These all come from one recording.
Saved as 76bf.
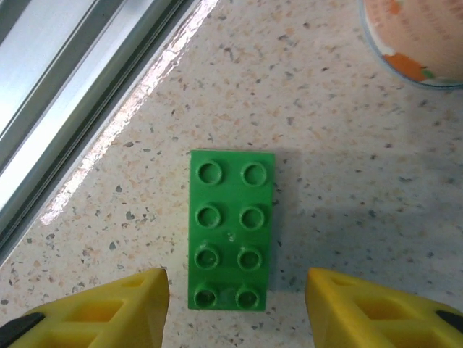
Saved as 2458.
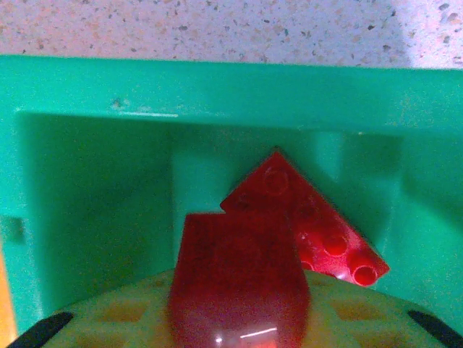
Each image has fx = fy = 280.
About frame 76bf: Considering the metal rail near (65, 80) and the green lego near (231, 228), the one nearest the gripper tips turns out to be the green lego.
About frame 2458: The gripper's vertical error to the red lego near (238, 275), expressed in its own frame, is 0.020 m up.
